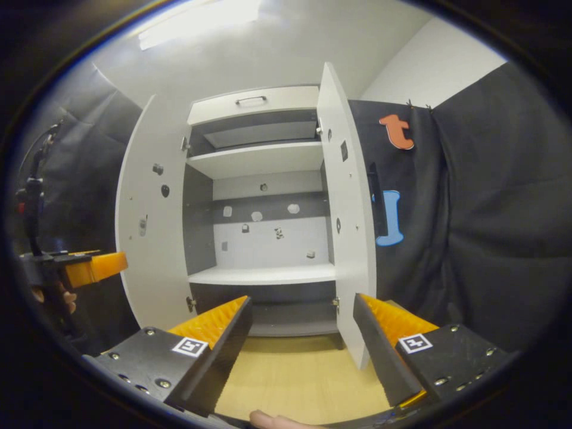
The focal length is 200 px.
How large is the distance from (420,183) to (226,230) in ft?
3.28

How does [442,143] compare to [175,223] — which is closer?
[175,223]

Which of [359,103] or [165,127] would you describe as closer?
[165,127]

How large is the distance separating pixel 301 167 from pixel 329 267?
17.68 inches

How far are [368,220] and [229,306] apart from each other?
0.22 meters

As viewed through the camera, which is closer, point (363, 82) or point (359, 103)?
point (359, 103)

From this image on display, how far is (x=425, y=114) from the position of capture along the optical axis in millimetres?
805

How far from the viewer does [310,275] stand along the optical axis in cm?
52.4

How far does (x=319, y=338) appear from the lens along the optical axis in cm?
57.1

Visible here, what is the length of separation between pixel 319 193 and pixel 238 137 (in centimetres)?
43.0

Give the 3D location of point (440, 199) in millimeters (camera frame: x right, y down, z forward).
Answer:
(827, -101, 776)

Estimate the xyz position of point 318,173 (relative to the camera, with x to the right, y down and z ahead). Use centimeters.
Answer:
(13.5, -19.6, 77.8)

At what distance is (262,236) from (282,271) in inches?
8.12

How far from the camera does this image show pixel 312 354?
0.47 metres

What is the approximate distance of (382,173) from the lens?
0.84 metres

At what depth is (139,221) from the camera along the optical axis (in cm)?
36.9

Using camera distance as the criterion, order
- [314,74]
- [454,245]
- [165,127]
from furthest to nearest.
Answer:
[314,74] > [454,245] > [165,127]

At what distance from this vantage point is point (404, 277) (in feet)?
2.68

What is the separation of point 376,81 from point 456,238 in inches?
75.95

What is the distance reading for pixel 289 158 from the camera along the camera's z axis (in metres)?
0.65

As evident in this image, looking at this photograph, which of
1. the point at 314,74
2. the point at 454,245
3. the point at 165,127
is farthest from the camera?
the point at 314,74

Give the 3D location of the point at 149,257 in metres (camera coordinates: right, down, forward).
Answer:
(-0.353, 0.119, 0.384)

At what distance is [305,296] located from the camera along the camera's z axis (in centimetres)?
77.6
